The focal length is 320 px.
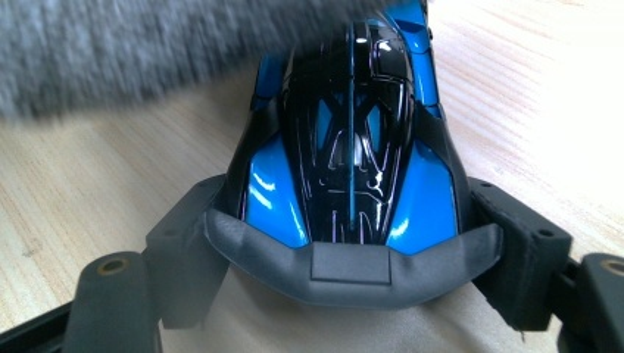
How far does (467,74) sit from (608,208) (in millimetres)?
74

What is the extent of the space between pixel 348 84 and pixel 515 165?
0.262 ft

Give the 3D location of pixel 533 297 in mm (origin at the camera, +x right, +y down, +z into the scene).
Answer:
(45, 25, 64)

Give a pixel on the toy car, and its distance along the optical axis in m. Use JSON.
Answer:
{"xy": [353, 147], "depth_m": 0.076}

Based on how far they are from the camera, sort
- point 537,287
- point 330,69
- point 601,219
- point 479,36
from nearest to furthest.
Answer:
point 537,287
point 330,69
point 601,219
point 479,36

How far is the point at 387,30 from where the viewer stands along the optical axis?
0.308ft

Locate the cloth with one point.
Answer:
(149, 44)

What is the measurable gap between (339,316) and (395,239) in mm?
40

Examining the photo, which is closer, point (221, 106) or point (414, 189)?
point (414, 189)

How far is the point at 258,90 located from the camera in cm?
9.6

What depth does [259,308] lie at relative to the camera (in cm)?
9.5

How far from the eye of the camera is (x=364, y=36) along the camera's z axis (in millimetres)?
88

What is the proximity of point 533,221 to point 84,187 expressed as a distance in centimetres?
13.8

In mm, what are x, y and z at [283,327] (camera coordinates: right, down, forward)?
(-8, 44, 93)

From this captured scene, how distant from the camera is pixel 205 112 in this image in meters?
0.133

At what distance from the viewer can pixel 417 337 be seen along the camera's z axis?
91 mm

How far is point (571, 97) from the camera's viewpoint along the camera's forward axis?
13.7cm

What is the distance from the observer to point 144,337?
0.145 ft

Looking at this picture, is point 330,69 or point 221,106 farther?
point 221,106
